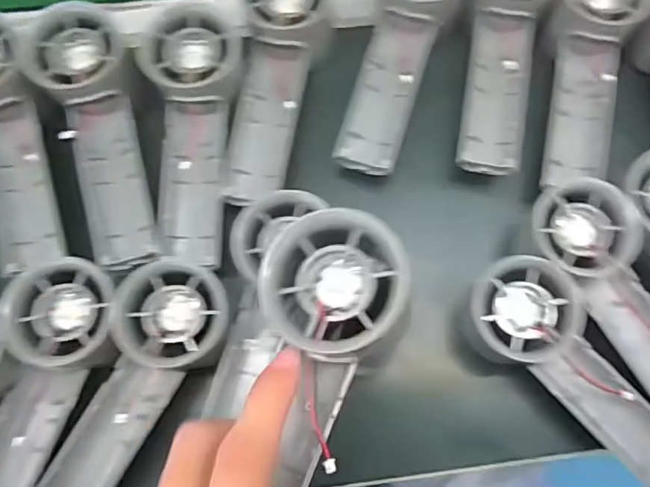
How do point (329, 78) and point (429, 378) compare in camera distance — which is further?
point (329, 78)

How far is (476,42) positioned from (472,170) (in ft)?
0.286

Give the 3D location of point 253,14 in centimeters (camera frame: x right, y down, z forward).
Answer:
(-4.2, -14.1, 34.5)

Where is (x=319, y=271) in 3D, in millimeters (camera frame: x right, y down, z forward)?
(-2, 12, 227)

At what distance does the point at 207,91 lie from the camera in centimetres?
35.6

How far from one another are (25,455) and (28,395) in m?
0.033

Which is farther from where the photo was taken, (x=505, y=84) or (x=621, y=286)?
(x=505, y=84)

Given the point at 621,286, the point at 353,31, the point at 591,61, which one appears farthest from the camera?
the point at 353,31

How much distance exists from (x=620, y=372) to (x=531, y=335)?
6.2 centimetres

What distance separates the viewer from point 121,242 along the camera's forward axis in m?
0.341

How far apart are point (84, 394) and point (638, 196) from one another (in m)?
0.329

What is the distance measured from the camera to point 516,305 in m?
0.296

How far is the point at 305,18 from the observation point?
34.7 centimetres

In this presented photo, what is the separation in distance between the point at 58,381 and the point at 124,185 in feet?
0.393

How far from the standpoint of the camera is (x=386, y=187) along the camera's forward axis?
383 mm

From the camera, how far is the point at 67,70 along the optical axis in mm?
348

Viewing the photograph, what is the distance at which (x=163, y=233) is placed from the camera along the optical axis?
335 millimetres

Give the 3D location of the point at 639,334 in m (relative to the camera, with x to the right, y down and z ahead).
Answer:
(0.184, 0.053, 0.302)

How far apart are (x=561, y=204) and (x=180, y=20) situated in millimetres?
255

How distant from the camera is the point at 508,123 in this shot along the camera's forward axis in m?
0.337

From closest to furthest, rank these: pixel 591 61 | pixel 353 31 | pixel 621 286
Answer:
pixel 621 286, pixel 591 61, pixel 353 31

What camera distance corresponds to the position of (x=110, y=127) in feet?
1.173

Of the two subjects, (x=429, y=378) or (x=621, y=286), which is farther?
(x=429, y=378)
